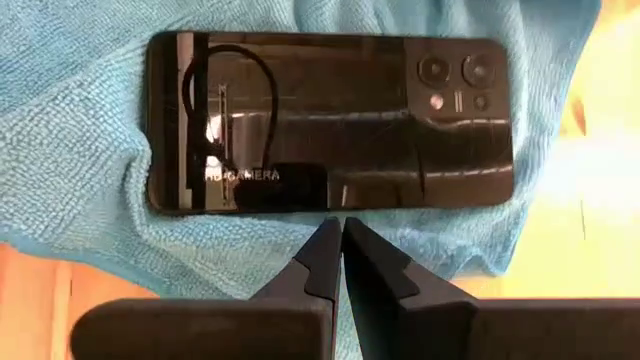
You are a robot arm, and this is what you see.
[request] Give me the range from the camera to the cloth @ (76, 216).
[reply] 0.116m
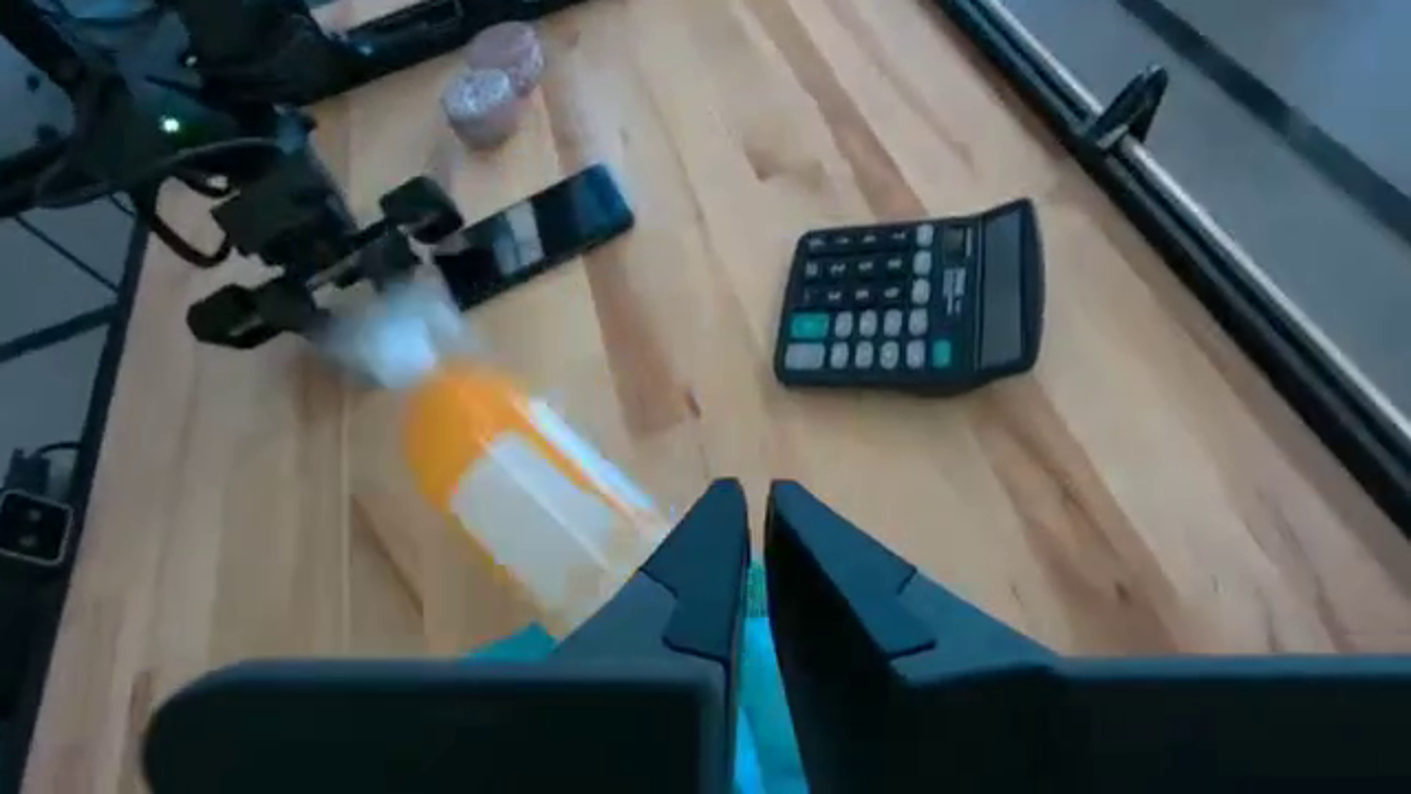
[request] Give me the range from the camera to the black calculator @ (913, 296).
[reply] 0.410m
